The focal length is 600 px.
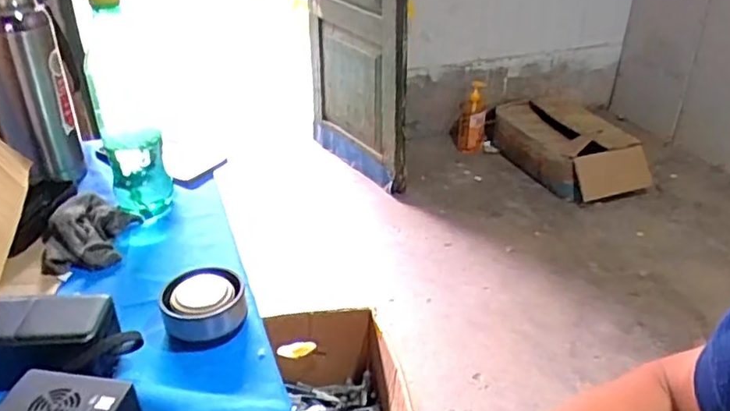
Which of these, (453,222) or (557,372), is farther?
(453,222)

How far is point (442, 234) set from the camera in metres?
1.681

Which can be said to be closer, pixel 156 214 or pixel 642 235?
pixel 156 214

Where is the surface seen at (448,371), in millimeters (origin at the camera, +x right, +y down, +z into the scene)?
(178, 353, 1277)

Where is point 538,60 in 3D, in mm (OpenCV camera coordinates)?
(620, -519, 2133)

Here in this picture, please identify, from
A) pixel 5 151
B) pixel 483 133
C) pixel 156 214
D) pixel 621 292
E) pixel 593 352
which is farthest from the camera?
pixel 483 133

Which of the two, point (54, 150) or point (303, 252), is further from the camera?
point (303, 252)

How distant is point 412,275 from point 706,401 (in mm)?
1233

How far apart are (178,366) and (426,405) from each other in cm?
83.0

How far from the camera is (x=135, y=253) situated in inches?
23.48

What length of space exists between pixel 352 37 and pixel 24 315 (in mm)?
1532

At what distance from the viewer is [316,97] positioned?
7.180 ft

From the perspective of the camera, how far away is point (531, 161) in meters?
1.860

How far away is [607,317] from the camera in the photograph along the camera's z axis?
55.26 inches

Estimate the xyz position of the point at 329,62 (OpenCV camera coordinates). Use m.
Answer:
(-0.118, -0.479, 2.007)

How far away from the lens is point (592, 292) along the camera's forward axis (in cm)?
148.3

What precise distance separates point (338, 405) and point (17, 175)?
0.797 metres

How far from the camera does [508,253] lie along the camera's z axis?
160.2 cm

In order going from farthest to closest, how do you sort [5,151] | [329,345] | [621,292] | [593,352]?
1. [621,292]
2. [593,352]
3. [329,345]
4. [5,151]

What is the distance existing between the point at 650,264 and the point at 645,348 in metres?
0.321

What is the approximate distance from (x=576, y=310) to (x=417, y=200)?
608mm

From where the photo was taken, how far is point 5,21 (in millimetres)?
634

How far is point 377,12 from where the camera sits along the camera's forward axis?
166.8 cm
